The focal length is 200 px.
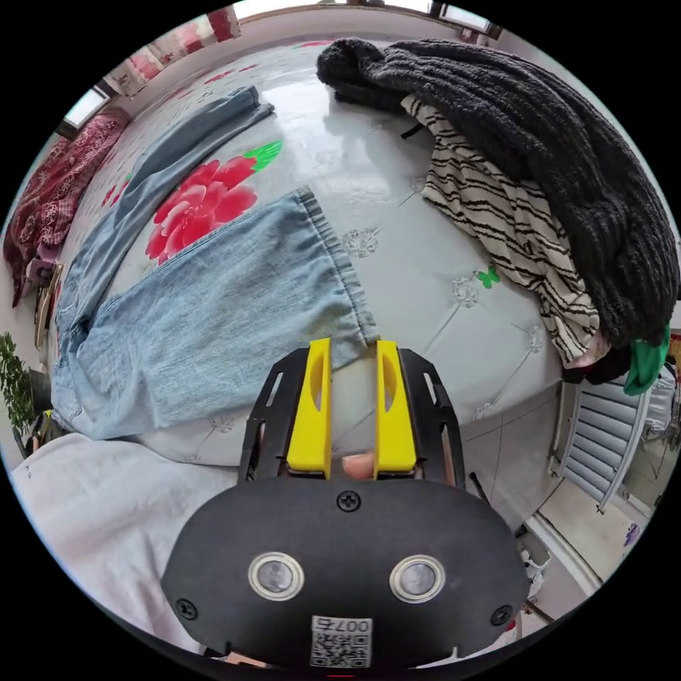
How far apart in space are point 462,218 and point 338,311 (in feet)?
0.556

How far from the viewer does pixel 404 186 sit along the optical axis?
0.172 meters

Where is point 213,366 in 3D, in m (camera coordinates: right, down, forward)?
(-0.128, 0.018, 0.174)

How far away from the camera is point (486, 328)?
170mm

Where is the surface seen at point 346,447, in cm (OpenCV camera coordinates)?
(0.5, 9.5, 17.7)

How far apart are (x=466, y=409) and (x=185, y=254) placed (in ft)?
1.156

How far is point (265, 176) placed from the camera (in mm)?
177

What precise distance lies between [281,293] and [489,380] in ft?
0.736

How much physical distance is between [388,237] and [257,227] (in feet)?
0.426

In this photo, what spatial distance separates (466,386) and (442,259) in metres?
0.128

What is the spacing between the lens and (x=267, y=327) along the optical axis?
0.560 ft

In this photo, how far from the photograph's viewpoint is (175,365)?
0.174m

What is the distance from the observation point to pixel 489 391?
174 mm

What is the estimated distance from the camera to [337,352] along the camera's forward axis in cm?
16.9

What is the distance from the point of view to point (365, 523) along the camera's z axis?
1.54 inches

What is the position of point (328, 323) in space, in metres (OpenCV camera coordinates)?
(-0.011, -0.021, 0.169)

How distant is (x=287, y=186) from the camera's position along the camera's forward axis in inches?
6.93

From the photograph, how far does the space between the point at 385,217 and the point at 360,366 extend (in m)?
0.150
